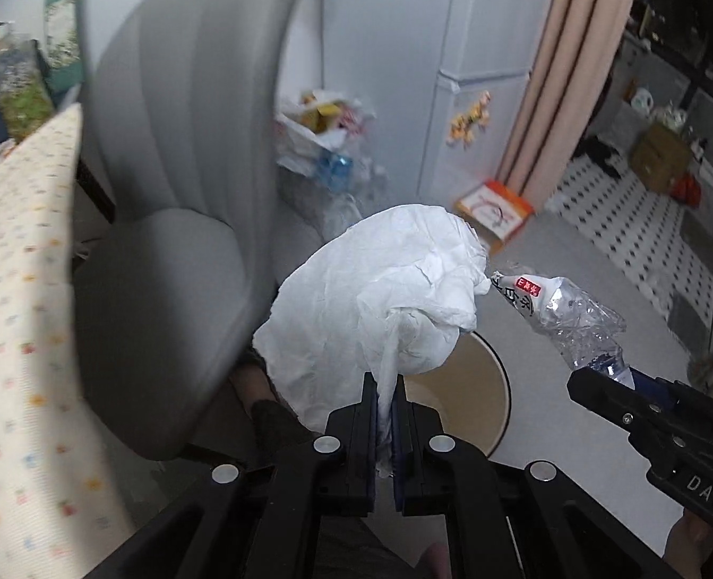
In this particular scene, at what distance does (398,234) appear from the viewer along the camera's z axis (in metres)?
0.14

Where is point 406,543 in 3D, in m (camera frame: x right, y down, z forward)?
(0.109, 0.614, 0.609)

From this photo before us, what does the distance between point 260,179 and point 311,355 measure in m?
0.29

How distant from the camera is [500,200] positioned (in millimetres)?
1088

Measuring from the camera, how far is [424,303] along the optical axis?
112mm

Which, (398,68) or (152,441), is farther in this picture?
(398,68)

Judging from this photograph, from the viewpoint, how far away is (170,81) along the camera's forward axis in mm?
394

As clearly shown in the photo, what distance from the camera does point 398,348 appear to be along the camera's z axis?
4.15 inches

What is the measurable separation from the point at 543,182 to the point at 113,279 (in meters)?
1.32

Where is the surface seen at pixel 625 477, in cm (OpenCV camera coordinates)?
(83.9, 59.3, 63.2)

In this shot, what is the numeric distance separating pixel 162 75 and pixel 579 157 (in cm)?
211.9

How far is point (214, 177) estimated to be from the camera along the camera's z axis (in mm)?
482

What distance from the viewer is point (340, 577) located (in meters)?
0.21

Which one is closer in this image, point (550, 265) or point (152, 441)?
point (152, 441)

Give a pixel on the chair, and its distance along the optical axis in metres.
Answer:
(177,171), 0.519 metres

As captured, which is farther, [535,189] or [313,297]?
[535,189]

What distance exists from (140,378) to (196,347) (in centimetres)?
10.6

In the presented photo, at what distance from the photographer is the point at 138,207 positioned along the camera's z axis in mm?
558
